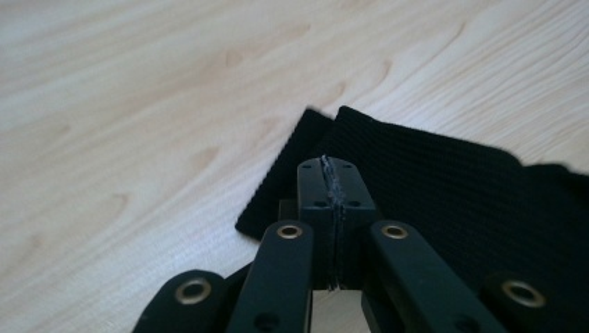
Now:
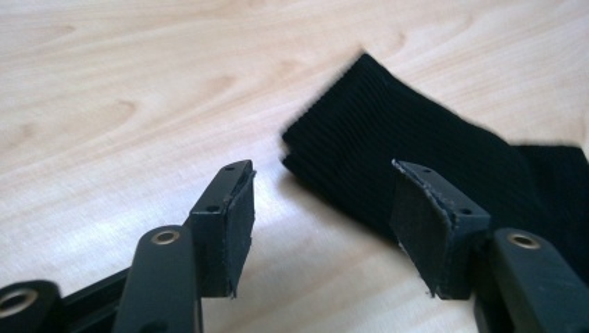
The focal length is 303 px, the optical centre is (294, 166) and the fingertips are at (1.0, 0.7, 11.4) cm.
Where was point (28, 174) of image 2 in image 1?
[40, 285]
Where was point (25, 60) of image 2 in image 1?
[31, 169]
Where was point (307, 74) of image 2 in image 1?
[289, 128]
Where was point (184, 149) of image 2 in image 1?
[174, 235]
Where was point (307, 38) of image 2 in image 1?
[286, 88]
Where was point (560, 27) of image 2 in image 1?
[568, 9]
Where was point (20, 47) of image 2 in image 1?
[27, 158]
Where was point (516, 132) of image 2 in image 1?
[527, 149]
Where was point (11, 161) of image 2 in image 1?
[25, 275]
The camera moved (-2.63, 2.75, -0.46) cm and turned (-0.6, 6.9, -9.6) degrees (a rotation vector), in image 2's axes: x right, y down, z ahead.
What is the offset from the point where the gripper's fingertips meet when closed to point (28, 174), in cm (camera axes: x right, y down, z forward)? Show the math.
Same point in image 1: (40, 285)
Lens distortion: small
Without the rotation = (40, 285) rotated by (0.6, -6.9, 9.6) degrees = (-47, 243)
Parallax in x = -47 - 28 = -75 px
Pixels from centre = -47 - 294 = -341 px
Depth = (focal length * move right - pixels from centre * move ahead) / parallax = (303 * (-2.63) - (-341) * (-0.46)) / (-75) = (-796.89 - 156.86) / (-75) = -953.75 / (-75) = 12.7 cm
Right of the camera ~ -11.3 cm
Down from the camera ~ 0.3 cm
From the fingertips = (right, down, depth) - fingertips = (-11.3, 0.3, 12.7) - (1.0, 0.7, 11.4) = (-12.3, -0.4, 1.3) cm
Would the fingertips close on that exact spot? no
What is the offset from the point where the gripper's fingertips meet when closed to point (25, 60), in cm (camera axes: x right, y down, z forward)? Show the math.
Same point in image 1: (31, 169)
Lens distortion: small
Without the rotation = (31, 169) rotated by (0.6, -6.9, 9.6) degrees = (-37, 113)
Parallax in x = -37 - 25 = -62 px
Pixels from centre = -37 - 294 = -331 px
Depth = (focal length * move right - pixels from centre * move ahead) / parallax = (303 * (-2.63) - (-331) * (-0.46)) / (-62) = (-796.89 - 152.26) / (-62) = -949.15 / (-62) = 15.3 cm
Right of the camera = (x - centre x) * depth / focal length = (25 - 294) * 15.3 / 303 = -13.6 cm
Down from the camera = (y - centre y) * depth / focal length = (60 - 166) * 15.3 / 303 = -5.4 cm
From the fingertips = (right, down, depth) - fingertips = (-13.6, -5.4, 15.3) - (1.0, 0.7, 11.4) = (-14.6, -6.1, 3.9) cm
Would the fingertips close on that exact spot? no
